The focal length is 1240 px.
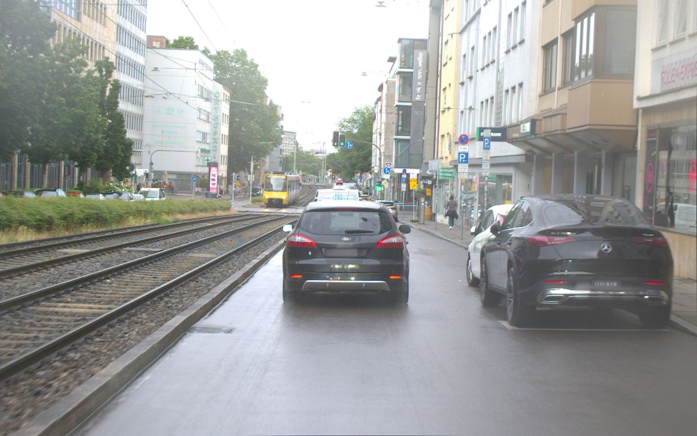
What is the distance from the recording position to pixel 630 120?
26.6 metres

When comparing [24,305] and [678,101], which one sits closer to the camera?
[24,305]

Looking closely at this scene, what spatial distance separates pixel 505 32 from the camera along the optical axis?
51.0m

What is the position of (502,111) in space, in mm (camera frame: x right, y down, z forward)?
(6427, -4173, 51129)

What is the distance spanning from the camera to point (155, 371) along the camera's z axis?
35.2ft

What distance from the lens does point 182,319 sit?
14468 millimetres

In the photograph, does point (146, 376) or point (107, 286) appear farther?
point (107, 286)

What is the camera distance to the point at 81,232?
38.0 meters

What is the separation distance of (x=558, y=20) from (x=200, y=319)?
2720 centimetres

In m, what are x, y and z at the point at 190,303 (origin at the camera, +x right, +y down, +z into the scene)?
(-2.11, 1.21, 16.87)

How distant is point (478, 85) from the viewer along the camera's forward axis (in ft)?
211

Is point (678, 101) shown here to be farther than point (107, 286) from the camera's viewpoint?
Yes

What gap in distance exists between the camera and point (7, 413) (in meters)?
8.44

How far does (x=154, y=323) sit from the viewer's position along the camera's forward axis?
47.3ft

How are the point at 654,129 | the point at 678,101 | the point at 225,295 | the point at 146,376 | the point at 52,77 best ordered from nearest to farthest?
the point at 146,376
the point at 225,295
the point at 678,101
the point at 654,129
the point at 52,77

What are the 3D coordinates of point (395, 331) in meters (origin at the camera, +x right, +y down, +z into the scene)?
(0.56, 1.34, 14.32)

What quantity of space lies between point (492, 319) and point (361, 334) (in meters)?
2.63

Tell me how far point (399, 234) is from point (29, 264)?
11392mm

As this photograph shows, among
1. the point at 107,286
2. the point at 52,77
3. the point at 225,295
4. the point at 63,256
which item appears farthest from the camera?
the point at 52,77

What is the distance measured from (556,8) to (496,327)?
2755cm

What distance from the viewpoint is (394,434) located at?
26.6 feet

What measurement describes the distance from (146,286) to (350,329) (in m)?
7.17

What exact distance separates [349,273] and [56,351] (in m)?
5.74
